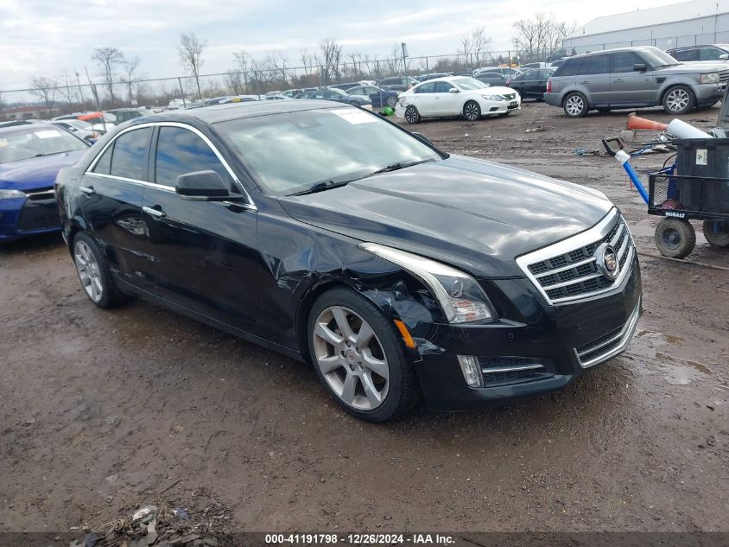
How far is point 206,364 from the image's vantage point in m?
4.46

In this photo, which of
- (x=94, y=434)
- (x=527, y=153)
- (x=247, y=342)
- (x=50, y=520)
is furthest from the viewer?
(x=527, y=153)

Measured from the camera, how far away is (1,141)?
954 cm

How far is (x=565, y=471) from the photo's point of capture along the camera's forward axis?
2934 mm

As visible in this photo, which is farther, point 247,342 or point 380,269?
point 247,342

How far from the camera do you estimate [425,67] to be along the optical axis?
35.9 meters

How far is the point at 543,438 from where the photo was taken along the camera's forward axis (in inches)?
126

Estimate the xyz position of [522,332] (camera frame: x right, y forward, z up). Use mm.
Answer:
(749, 2954, -277)

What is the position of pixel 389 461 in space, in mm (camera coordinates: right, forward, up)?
(124, 3149, -944)

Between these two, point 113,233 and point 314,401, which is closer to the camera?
point 314,401

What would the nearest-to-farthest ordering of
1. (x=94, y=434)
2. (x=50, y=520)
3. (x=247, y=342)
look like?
(x=50, y=520)
(x=94, y=434)
(x=247, y=342)

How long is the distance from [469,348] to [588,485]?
80 cm

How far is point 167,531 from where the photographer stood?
280cm

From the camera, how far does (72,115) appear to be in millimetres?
30021

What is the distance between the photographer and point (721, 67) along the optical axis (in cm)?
1571

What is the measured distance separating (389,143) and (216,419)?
235 centimetres

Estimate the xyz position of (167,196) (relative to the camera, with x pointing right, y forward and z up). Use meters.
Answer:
(-1.40, 4.44, 0.55)

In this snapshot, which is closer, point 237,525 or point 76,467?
point 237,525

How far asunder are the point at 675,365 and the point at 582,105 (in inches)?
634

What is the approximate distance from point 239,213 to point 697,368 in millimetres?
2918

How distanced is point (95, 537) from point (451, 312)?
191 cm

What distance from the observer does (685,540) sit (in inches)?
97.2

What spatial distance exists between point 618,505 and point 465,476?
0.68 m
